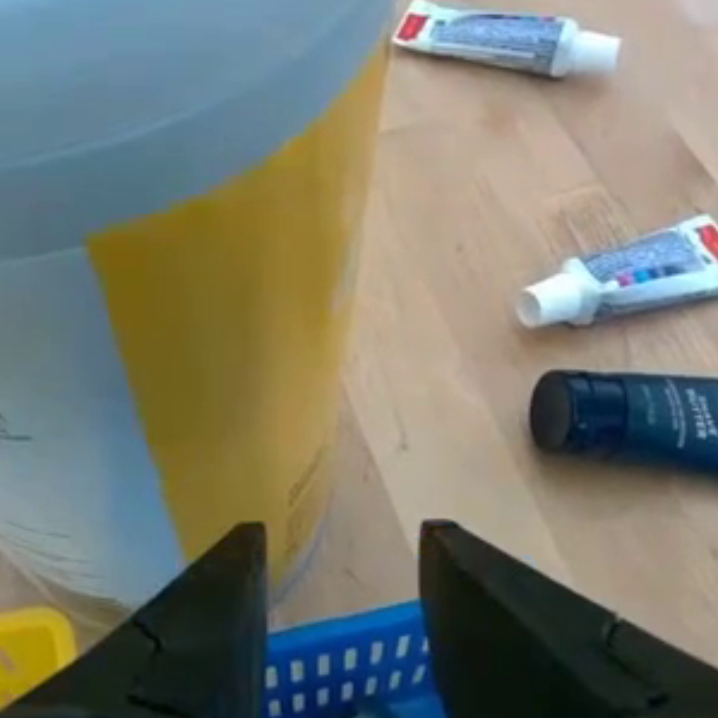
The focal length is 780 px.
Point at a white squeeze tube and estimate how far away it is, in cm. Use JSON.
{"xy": [680, 267], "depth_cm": 29.4}
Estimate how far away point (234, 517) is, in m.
0.162
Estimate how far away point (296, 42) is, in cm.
7.6
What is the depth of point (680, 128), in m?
0.347
